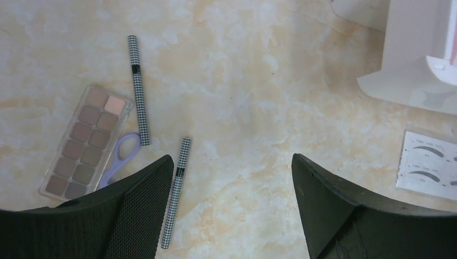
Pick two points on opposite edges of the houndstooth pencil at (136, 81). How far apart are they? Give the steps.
Physical span ≈ 13.0 cm
Edges: (131, 35), (145, 145)
Span in pixels = √((145 - 131)² + (145 - 35)²) = 111 px
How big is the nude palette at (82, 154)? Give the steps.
Physical span ≈ 13.0 cm
Edges: (62, 199), (111, 92)
Span in pixels = √((111 - 62)² + (199 - 92)²) = 118 px
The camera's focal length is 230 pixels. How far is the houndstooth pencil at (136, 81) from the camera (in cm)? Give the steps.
Depth = focal length × physical span / span in pixels = 230 × 13.0 / 111 = 26.9 cm
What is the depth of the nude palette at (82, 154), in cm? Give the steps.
Depth = focal length × physical span / span in pixels = 230 × 13.0 / 118 = 25.3 cm
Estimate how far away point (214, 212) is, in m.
0.28
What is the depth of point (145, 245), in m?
0.10
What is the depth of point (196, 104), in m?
0.29
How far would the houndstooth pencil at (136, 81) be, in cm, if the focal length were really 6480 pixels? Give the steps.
Depth = focal length × physical span / span in pixels = 6480 × 13.0 / 111 = 758.9 cm
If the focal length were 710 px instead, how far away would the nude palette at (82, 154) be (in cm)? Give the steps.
Depth = focal length × physical span / span in pixels = 710 × 13.0 / 118 = 78.2 cm
